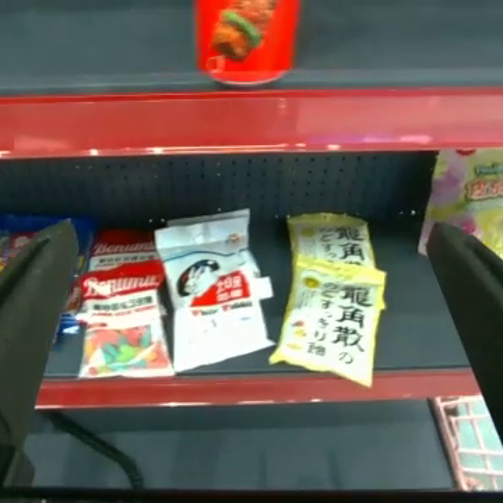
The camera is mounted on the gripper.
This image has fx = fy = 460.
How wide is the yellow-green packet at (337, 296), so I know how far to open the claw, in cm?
About 12.5 cm.
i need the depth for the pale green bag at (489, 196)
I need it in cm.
About 66.9 cm.
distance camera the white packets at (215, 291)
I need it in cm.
About 66.1 cm.
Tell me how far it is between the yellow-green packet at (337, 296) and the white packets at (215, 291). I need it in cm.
About 17.7 cm.
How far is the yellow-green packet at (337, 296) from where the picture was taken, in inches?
About 26.4 in.
